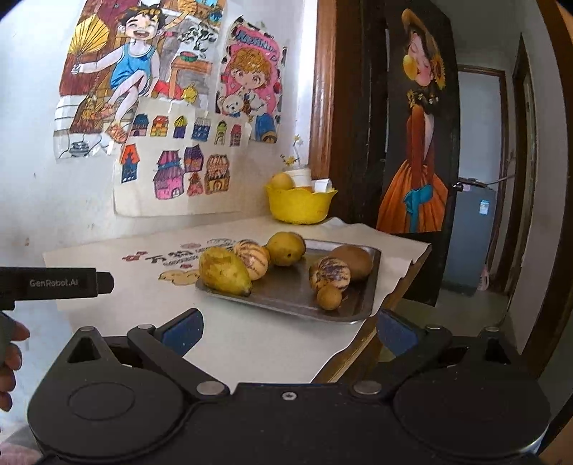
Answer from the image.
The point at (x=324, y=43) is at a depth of 0.71 m.
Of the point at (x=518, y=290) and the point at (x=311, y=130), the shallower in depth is the point at (x=311, y=130).
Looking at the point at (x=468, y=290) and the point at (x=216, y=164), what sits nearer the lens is the point at (x=216, y=164).
